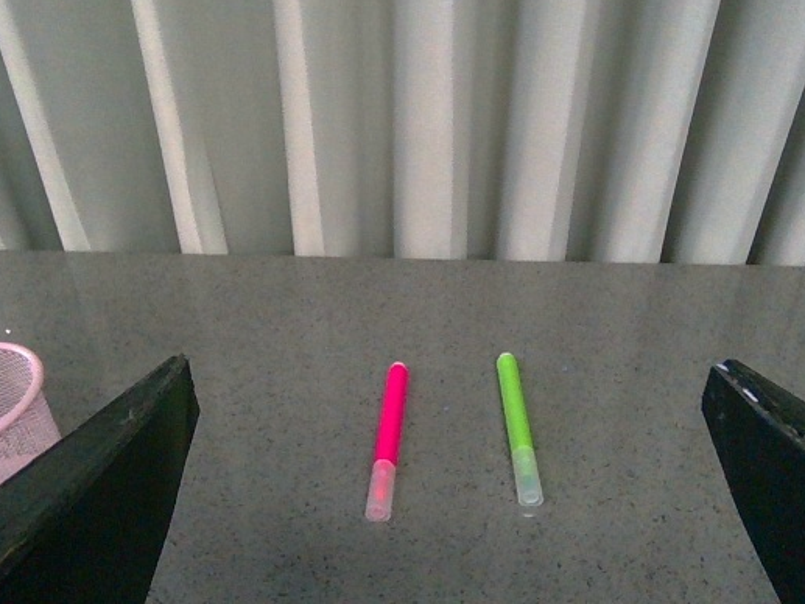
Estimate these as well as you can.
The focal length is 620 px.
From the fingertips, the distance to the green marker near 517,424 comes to three hundred fifty-six millimetres.
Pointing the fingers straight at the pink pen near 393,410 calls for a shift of six millimetres left and two hundred fifty-nine millimetres down.
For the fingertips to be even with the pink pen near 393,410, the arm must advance two hundred forty-six millimetres.
